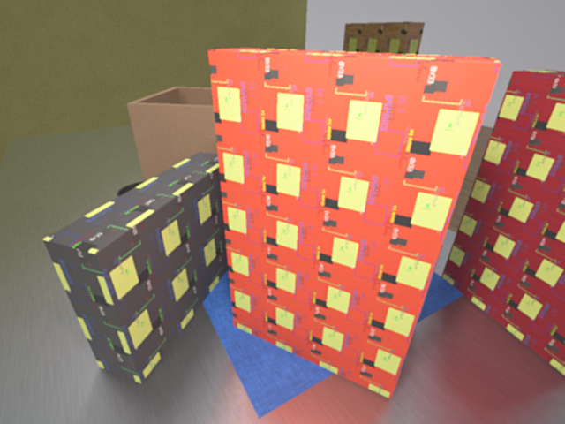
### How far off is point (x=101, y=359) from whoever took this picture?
Roughly 34 centimeters.

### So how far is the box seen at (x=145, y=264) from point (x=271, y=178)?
Looks like 15 centimeters.

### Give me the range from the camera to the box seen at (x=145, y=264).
Looks like 30 centimeters.

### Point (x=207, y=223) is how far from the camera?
About 41 centimeters from the camera.

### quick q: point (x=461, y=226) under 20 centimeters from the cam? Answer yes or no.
No.

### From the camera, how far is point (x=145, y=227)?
The depth is 30 centimeters.

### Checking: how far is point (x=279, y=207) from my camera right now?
Point (x=279, y=207) sits about 28 centimeters away.

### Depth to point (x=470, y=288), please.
I'd say 44 centimeters.

